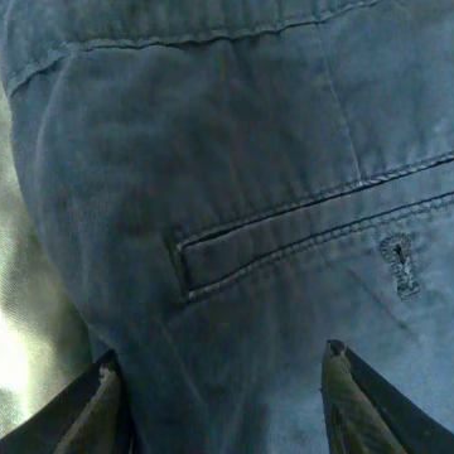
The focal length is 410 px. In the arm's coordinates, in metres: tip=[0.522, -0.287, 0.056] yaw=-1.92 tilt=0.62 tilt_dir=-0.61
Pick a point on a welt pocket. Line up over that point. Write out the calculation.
Welt pocket: pixel (222, 254)
Spot straight below the gripper: (218, 368)
Gap right in the image ≈ 0.001 m
Gap up in the image ≈ 0.029 m
Image right, in the arm's axes = (cos(yaw), sin(yaw)) = (cos(-1.92), sin(-1.92)) = (-0.342, -0.940)
Image up, in the arm's axes = (-sin(yaw), cos(yaw)) = (0.940, -0.342)
Move = gap right * image right + gap up * image up = 0.001 * (-0.342, -0.940) + 0.029 * (0.940, -0.342) = (0.027, -0.011) m
Target = tip + move = (0.522, -0.287) + (0.027, -0.011) = (0.549, -0.298) m
Distance to move = sqrt(0.027^2 + (-0.011)^2) = 0.029 m
Lined up to begin with (within 0.02 m)? 0.029 >= 0.02, so no
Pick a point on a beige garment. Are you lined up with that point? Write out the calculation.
Beige garment: pixel (20, 325)
Spot straight below the gripper: (218, 368)
Gap right in the image ≈ -0.050 m
Gap up in the image ≈ 0.011 m
Image right, in the arm's axes = (cos(yaw), sin(yaw)) = (cos(-1.92), sin(-1.92)) = (-0.342, -0.940)
Image up, in the arm's axes = (-sin(yaw), cos(yaw)) = (0.940, -0.342)
Move = gap right * image right + gap up * image up = -0.050 * (-0.342, -0.940) + 0.011 * (0.940, -0.342) = (0.027, 0.043) m
Target = tip + move = (0.522, -0.287) + (0.027, 0.043) = (0.549, -0.244) m
Distance to move = sqrt(0.027^2 + 0.043^2) = 0.051 m
Lined up (within 0.02 m)? 0.051 >= 0.02, so no
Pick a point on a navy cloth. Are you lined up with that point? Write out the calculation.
Navy cloth: pixel (320, 170)
Spot straight below the gripper: (218, 368)
Gap right in the image ≈ 0.032 m
Gap up in the image ≈ 0.056 m
Image right, in the arm's axes = (cos(yaw), sin(yaw)) = (cos(-1.92), sin(-1.92)) = (-0.342, -0.940)
Image up, in the arm's axes = (-sin(yaw), cos(yaw)) = (0.940, -0.342)
Move = gap right * image right + gap up * image up = 0.032 * (-0.342, -0.940) + 0.056 * (0.940, -0.342) = (0.042, -0.049) m
Target = tip + move = (0.522, -0.287) + (0.042, -0.049) = (0.564, -0.336) m
Distance to move = sqrt(0.042^2 + (-0.049)^2) = 0.065 m
Lined up (within 0.02 m)? 0.065 >= 0.02, so no
